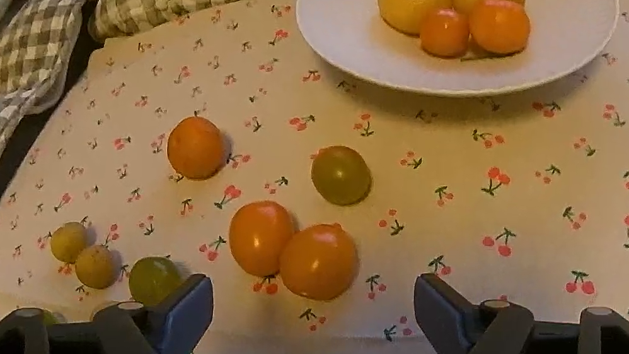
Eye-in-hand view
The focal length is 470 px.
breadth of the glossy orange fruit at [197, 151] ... 0.038 meters
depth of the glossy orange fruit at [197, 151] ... 0.274 meters
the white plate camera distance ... 0.251 meters
